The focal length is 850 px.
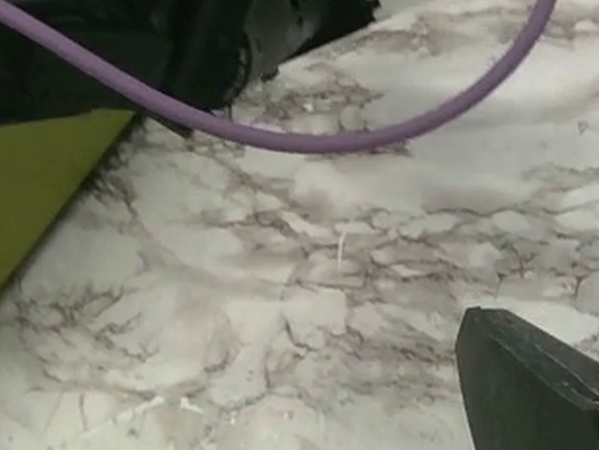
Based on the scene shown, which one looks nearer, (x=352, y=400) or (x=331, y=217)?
(x=352, y=400)

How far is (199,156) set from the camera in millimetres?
612

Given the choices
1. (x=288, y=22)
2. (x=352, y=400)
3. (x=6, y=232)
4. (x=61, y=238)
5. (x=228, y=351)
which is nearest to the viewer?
(x=288, y=22)

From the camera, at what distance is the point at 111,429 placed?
20.55 inches

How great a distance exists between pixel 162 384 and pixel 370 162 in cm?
19.4

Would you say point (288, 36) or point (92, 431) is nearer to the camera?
point (288, 36)

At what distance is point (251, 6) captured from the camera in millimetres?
337

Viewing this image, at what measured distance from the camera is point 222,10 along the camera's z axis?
335 mm

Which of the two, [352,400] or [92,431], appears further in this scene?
[92,431]

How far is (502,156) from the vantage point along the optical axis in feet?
1.700

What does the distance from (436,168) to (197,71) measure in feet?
0.734

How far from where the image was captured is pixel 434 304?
486 mm

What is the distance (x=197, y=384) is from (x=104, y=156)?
22.1 cm

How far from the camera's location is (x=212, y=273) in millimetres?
554

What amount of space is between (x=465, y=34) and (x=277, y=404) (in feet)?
0.917

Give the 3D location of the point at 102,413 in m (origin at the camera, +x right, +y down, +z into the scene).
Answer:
(-0.126, 0.120, 0.531)

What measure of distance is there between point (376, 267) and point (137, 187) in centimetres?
20.6

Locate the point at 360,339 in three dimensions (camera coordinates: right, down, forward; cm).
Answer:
(3.5, 6.6, 49.1)

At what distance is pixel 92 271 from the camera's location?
1.950 ft

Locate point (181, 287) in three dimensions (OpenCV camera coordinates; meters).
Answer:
(-0.079, 0.041, 0.558)

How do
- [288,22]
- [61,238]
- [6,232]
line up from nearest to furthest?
[288,22] < [6,232] < [61,238]

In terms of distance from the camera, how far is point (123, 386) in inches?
21.09

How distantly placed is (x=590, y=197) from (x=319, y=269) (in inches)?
6.41
